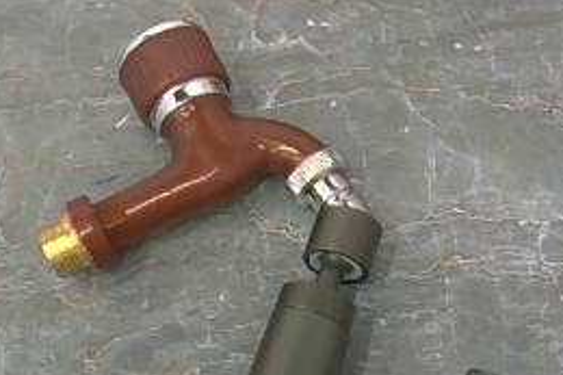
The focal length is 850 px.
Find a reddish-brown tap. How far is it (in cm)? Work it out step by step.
Position in the image: (176, 81)
Edge pixels: (138, 36), (192, 215)
Apparent size = sqrt((192 - 138)^2 + (215 - 36)^2) = 187 px
Physical size: about 6.9 cm
Distance from the camera = focal length * physical size / apparent size = 850 * 6.9 / 187 = 31.4 cm
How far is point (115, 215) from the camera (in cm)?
29.6
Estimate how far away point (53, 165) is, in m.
0.34
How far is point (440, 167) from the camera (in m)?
0.31
